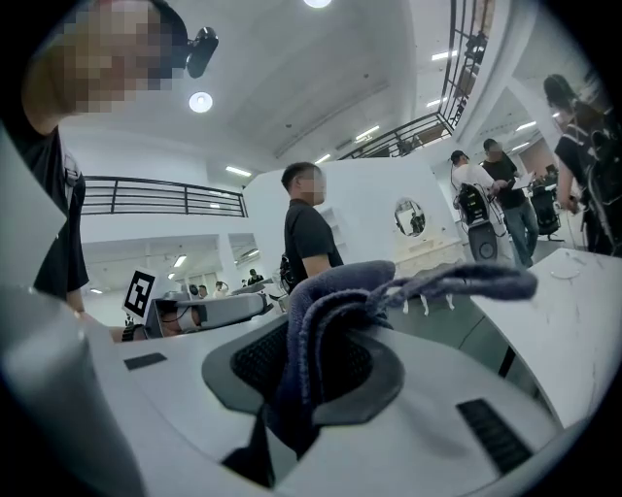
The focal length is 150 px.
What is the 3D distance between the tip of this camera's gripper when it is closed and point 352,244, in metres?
2.47

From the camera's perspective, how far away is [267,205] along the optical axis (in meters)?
3.39

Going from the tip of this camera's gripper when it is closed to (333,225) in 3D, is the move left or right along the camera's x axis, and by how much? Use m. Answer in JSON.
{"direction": "right", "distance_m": 0.425}

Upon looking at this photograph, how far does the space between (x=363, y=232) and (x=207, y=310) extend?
246.5 cm

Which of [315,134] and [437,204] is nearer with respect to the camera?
[437,204]

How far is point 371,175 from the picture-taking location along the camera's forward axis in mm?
2213

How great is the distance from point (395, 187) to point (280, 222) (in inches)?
92.20

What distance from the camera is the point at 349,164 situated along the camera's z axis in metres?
2.37

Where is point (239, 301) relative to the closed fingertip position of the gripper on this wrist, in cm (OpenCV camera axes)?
(-7.2, 1.2, 4.4)

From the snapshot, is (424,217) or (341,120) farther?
(341,120)

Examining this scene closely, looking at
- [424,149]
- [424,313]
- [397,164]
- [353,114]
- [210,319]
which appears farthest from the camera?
[353,114]

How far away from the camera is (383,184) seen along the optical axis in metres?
2.14

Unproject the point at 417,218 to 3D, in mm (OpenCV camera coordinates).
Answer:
(1650, -388, 1935)

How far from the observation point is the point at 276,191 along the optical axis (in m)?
3.24

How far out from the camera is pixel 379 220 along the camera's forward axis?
2227 mm

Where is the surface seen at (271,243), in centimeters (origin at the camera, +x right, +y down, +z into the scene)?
(-87.9, -2.6, 335.5)

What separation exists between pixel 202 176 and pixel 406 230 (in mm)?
4926

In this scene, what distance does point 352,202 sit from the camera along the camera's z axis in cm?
240.5

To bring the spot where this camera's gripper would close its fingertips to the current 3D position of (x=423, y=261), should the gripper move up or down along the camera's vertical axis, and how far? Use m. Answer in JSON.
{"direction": "down", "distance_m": 0.170}

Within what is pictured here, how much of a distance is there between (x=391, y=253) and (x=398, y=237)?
0.29m

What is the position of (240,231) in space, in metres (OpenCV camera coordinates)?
(-1.754, -0.325, 3.536)

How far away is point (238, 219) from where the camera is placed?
142.14 inches

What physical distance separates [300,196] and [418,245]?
1983 mm

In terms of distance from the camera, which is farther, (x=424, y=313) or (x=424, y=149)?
(x=424, y=149)

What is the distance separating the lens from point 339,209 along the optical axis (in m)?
2.52

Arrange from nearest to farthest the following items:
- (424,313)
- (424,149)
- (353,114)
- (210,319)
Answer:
(210,319), (424,313), (424,149), (353,114)

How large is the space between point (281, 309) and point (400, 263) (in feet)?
7.26
